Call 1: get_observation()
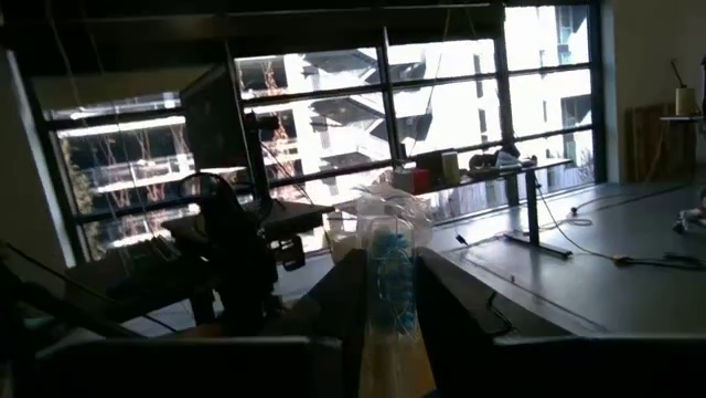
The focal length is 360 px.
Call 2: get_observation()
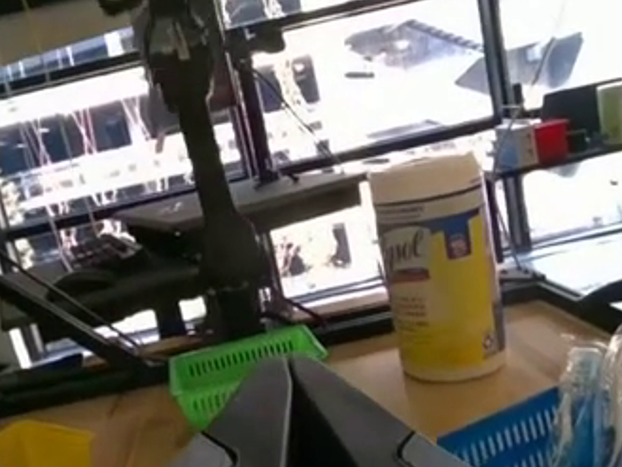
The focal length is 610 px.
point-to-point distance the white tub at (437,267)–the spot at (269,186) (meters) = 0.9
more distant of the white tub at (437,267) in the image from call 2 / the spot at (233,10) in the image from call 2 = spot at (233,10) in the image from call 2
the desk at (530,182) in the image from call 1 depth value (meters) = 2.9
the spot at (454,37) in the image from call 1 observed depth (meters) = 3.8
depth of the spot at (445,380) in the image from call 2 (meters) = 0.6
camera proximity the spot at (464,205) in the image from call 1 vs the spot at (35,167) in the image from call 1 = spot at (35,167) in the image from call 1
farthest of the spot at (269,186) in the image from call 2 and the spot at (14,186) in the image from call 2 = spot at (14,186) in the image from call 2
